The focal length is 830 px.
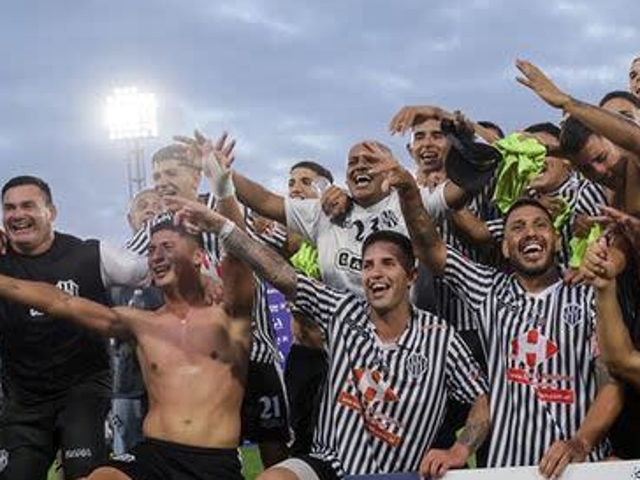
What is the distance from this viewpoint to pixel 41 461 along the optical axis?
566 cm

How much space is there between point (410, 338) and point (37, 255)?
275 cm

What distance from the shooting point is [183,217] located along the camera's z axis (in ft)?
17.2

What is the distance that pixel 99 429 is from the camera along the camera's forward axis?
5.70 m

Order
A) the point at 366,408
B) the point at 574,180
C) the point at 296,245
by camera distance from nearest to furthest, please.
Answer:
the point at 366,408 → the point at 574,180 → the point at 296,245

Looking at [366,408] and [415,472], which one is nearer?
[415,472]

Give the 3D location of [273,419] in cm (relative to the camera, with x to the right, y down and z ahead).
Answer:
(-32, 129, 602)

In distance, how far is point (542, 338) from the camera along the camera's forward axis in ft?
14.5

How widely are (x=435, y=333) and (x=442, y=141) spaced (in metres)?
2.03

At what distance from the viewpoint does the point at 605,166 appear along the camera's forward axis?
189 inches

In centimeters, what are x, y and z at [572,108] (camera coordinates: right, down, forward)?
(140, -74, 448)

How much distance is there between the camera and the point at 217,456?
5.02 m

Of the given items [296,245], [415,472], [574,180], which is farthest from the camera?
[296,245]

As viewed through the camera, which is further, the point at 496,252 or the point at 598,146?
the point at 496,252

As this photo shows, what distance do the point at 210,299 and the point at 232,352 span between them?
0.47 m

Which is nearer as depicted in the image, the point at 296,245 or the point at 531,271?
the point at 531,271

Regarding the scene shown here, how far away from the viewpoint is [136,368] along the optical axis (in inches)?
342

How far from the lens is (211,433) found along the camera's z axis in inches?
201

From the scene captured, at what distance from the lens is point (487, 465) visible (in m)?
4.45

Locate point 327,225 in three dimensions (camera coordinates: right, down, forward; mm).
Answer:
(70, -103, 6236)

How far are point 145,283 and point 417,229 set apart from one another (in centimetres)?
228

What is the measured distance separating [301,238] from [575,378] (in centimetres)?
293

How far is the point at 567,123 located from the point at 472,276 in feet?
3.57
